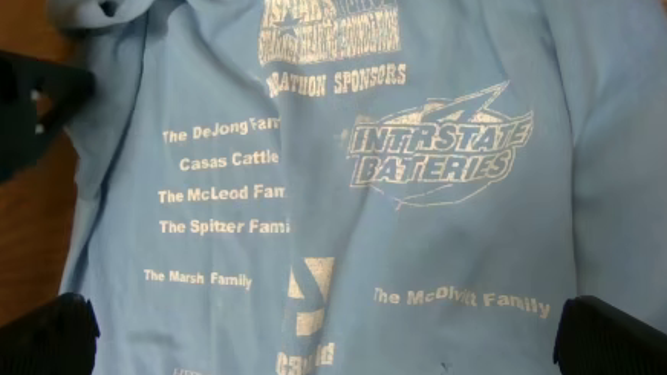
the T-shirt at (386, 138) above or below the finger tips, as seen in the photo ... above
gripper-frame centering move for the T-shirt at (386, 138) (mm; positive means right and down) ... 32, 44
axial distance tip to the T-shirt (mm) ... 181
